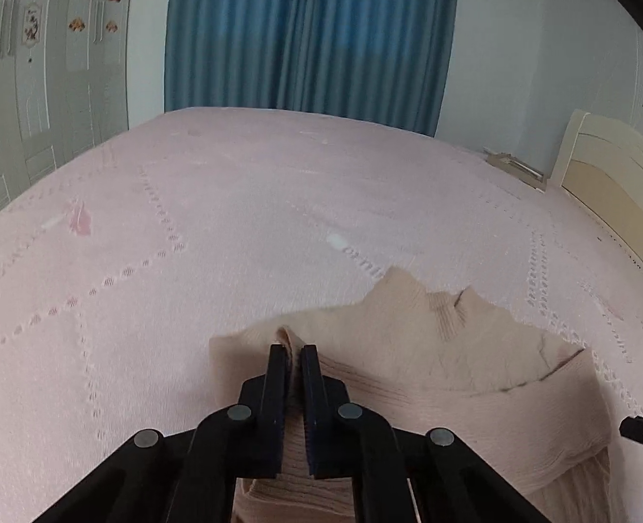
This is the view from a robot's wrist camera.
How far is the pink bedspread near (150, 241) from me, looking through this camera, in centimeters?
33.5 cm
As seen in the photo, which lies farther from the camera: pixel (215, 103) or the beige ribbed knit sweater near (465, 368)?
pixel (215, 103)
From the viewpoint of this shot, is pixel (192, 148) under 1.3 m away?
yes
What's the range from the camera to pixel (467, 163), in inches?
42.2 in
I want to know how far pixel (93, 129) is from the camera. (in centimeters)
146.3 cm
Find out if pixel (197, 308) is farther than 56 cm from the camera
no
